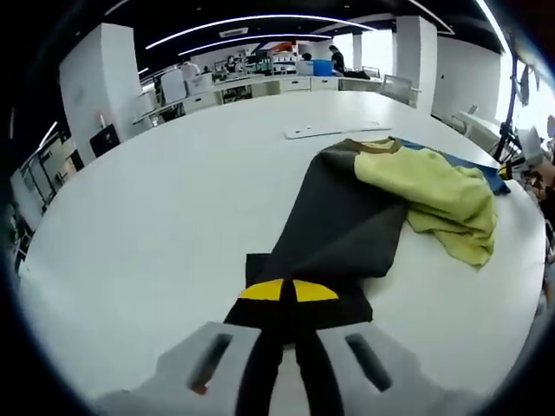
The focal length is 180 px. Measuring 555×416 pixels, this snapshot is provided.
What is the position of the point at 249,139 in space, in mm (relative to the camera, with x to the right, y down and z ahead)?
(-81, -147, 387)

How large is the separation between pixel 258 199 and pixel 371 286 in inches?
6.51

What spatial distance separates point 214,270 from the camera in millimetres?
161

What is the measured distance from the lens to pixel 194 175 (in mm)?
294

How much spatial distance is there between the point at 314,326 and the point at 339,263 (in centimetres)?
7.1

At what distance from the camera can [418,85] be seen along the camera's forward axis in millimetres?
2544

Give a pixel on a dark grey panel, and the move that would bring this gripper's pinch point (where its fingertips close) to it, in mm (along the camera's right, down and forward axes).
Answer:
[338,217], offset (52, -39, 43)

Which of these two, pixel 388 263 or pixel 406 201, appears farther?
pixel 406 201

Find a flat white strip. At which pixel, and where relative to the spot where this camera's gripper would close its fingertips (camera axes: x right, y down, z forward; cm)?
(334, 132), offset (11.2, -21.4, 25.7)

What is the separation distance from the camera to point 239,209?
0.222m

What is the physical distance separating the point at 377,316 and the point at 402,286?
0.039m

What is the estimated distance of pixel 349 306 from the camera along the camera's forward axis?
73 millimetres

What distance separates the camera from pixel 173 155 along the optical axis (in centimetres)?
37.8

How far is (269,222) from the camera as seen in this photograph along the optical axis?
204mm

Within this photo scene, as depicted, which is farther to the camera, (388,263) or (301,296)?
(388,263)

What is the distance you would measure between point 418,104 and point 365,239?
456.9 centimetres

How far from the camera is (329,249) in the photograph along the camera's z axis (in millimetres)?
134

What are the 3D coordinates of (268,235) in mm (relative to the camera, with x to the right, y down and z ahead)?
(-18, 32, 190)

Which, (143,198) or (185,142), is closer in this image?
(143,198)

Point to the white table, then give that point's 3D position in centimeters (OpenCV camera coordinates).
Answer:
(156, 225), at (-18.1, 3.0, 21.0)
